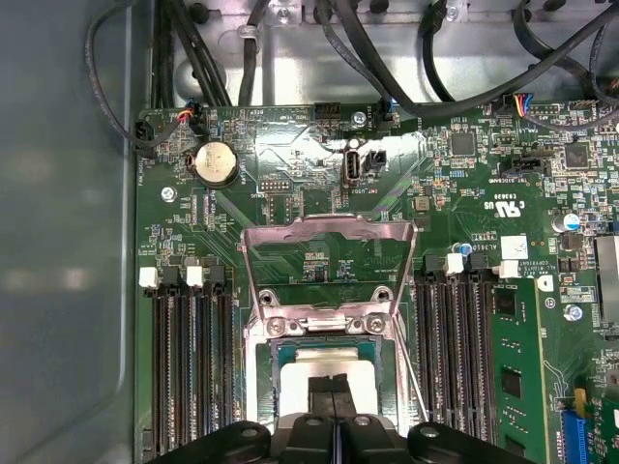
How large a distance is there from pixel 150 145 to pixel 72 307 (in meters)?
0.077

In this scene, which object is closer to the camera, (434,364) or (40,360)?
(40,360)

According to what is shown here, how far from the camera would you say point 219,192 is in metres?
0.188

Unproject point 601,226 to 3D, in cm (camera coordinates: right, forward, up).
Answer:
(14.6, 18.9, 0.5)

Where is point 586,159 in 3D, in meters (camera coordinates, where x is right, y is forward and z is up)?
(0.141, 0.192, 0.039)

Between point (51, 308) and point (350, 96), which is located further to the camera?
point (350, 96)

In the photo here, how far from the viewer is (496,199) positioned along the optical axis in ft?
0.623

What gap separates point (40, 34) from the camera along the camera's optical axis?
12.5cm

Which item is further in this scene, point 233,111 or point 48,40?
point 233,111

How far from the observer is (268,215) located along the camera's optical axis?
0.188 meters

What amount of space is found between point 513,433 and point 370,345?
0.070 meters

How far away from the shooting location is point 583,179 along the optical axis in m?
0.191

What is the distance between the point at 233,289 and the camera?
0.183 m

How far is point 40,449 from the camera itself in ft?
0.390

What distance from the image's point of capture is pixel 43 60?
0.126 metres

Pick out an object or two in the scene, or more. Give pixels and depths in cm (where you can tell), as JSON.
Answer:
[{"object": "green board", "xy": [290, 156], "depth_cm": 19.0}, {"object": "cpu", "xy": [334, 362], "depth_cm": 17.2}, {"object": "cover", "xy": [328, 227]}]

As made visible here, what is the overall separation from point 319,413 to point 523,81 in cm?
17.7

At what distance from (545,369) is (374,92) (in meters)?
0.164
